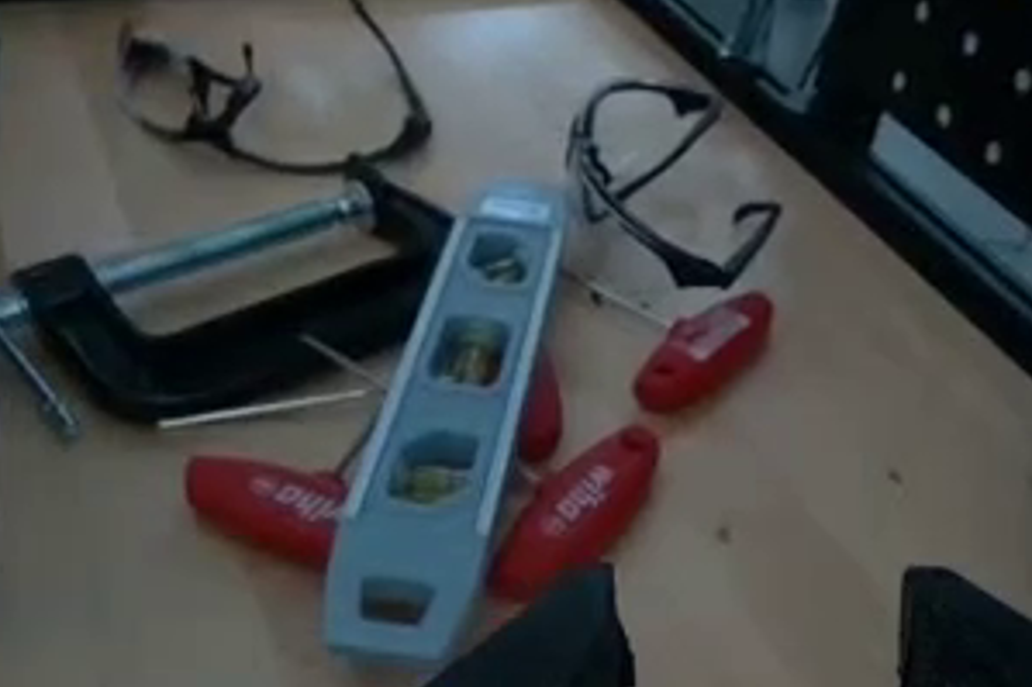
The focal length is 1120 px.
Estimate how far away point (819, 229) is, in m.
0.503
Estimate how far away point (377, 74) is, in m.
0.551
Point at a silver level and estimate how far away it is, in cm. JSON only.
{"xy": [440, 429], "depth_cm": 33.0}
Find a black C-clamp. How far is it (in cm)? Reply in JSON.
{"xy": [195, 308], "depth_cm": 39.9}
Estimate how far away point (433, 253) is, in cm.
42.5
